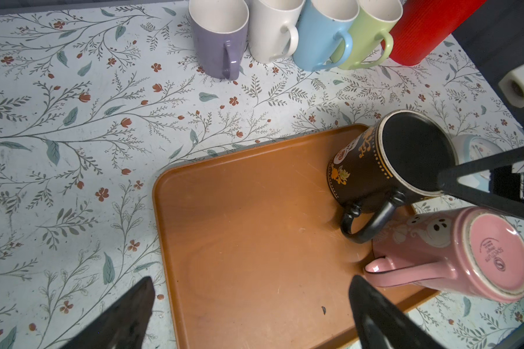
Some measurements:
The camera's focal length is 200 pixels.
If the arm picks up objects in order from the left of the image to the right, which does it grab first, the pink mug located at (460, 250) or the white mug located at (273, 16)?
The white mug.
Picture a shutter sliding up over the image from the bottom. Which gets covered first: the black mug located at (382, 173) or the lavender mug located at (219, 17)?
The black mug.
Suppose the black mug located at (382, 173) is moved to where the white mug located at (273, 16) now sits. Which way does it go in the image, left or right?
Left.
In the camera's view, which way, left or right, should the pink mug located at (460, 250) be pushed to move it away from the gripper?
Right.
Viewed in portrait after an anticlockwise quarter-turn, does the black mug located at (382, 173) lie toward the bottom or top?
Top.
